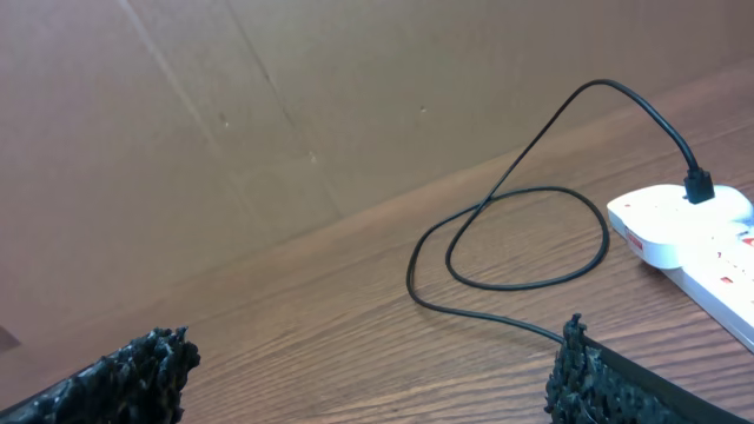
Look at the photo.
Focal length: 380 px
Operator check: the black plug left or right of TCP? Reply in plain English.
Right.

